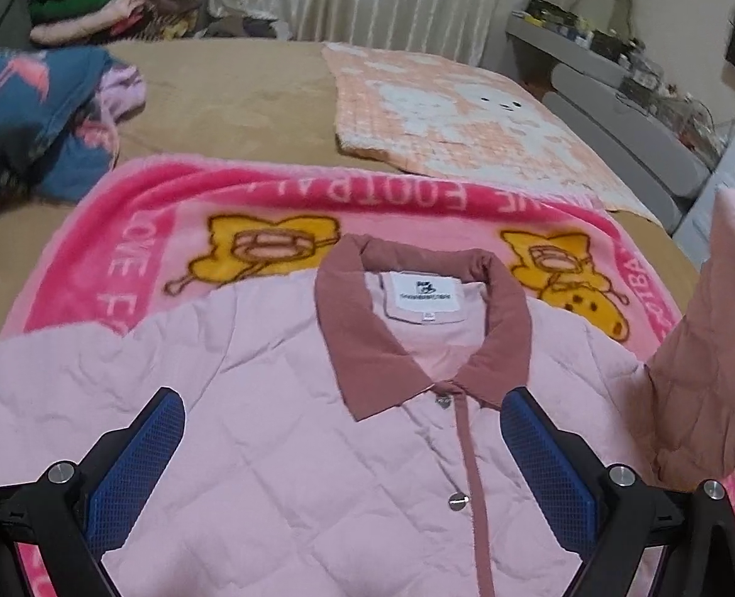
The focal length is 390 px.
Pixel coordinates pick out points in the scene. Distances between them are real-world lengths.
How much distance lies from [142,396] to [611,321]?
1.839 ft

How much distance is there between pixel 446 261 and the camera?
0.441 m

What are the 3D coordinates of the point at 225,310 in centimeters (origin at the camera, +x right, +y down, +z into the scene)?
(-13.1, 1.1, 34.1)

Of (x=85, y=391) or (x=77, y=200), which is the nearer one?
(x=85, y=391)

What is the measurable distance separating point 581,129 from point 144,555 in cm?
220.3

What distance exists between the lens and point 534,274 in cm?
49.8

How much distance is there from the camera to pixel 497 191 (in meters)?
0.546

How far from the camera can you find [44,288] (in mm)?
335

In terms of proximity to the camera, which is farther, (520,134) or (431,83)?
(431,83)

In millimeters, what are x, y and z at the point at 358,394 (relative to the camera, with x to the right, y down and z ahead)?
(-7, 80, 314)

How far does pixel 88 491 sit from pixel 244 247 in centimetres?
40.7

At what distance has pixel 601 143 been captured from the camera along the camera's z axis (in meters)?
1.532

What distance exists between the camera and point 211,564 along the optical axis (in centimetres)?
19.9

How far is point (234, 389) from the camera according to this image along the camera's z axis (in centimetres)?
29.3

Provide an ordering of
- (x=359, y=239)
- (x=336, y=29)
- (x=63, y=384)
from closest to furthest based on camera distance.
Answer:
1. (x=63, y=384)
2. (x=359, y=239)
3. (x=336, y=29)

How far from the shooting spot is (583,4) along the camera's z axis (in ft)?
5.833

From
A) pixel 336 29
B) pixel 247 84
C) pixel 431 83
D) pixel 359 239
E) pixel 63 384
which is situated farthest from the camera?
pixel 336 29

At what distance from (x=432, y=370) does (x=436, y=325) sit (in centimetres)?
6.0

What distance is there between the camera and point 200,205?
0.457 meters

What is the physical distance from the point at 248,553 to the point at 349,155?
1.988ft

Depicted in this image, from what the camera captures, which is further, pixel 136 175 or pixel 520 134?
pixel 520 134

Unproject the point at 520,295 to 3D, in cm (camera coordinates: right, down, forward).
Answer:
(17.2, -0.3, 41.1)

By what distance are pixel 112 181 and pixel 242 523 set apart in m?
0.474
